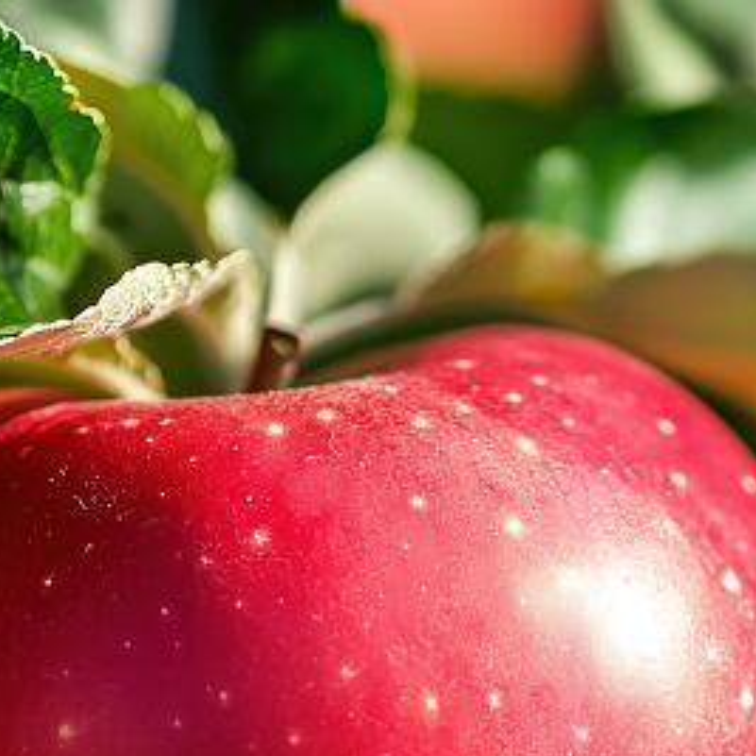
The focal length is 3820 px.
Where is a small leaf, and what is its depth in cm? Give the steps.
Pixel: (369, 233)
Opposite edges: (273, 295), (454, 176)
Apparent size = √((454 - 273)² + (295 - 176)²) = 217 px
True size ≈ 1.8 cm
Depth = focal length · true size / apparent size = 3820 · 1.8 / 217 = 31.7 cm
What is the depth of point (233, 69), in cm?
28.8
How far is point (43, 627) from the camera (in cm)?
23.6
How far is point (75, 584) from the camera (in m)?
0.236
